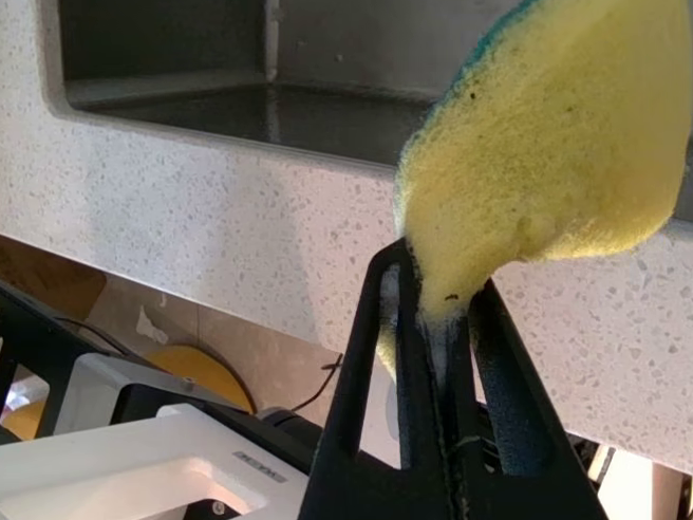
Looking from the camera, how much further away is the spot at (x=62, y=337) than the spot at (x=42, y=124)?
a: 16.2cm
b: 7.5cm
b

the camera and the spot at (x=104, y=127) more than 100cm apart?
a: No
b: Yes
a

Looking at this photo, is the spot at (x=170, y=195) farther from the camera than the spot at (x=157, y=37)?
a: Yes
b: No
b

